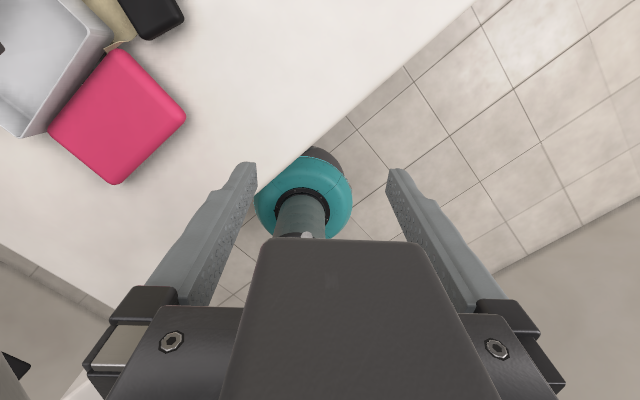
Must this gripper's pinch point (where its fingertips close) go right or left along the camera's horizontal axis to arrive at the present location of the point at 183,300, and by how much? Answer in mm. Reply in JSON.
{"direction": "left", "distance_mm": 41}

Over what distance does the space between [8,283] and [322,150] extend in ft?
6.372

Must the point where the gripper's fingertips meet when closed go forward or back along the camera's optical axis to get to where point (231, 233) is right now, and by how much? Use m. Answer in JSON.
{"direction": "back", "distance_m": 0.053}

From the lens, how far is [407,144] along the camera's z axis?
1.235m

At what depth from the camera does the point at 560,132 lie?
120.9 centimetres

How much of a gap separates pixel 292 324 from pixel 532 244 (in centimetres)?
188.9

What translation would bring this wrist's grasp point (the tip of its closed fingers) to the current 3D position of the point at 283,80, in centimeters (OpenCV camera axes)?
(-5.8, -17.2, 25.0)

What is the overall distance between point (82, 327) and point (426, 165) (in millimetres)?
2216

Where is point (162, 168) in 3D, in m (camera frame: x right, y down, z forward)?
(-0.284, -0.057, 0.484)

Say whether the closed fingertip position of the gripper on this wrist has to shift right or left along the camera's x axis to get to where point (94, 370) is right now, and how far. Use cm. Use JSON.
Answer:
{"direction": "left", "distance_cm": 5.1}

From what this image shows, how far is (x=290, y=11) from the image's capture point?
1.238 feet

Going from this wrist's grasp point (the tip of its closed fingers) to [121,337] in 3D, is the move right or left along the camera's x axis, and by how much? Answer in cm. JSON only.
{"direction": "left", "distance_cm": 4.8}

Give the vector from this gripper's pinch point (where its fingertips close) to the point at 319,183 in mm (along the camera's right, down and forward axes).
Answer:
(-3, -41, 724)

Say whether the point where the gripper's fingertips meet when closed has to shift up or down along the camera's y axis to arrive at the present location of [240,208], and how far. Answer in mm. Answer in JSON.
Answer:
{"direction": "down", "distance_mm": 18}

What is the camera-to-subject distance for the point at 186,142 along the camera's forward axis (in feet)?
1.517

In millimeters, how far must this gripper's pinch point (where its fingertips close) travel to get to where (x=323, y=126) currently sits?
302

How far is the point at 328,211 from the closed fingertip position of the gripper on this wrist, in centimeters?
76.4

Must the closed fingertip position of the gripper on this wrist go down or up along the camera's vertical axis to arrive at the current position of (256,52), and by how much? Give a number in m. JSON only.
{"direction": "up", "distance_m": 0.206}

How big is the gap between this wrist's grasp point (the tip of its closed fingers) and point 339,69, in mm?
307

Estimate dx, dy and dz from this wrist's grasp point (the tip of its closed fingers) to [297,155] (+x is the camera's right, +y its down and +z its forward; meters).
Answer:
(-0.042, -0.065, 0.309)
